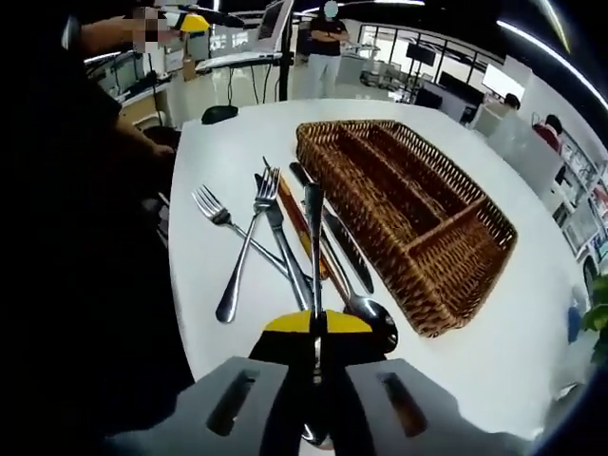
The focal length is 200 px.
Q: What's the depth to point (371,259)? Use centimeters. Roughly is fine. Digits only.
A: 22
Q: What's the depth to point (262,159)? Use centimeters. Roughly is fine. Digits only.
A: 32
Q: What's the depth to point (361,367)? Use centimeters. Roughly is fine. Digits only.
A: 6
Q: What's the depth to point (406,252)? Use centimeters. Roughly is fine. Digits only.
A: 17
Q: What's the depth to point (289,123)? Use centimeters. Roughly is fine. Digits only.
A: 43
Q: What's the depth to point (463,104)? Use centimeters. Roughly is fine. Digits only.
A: 272
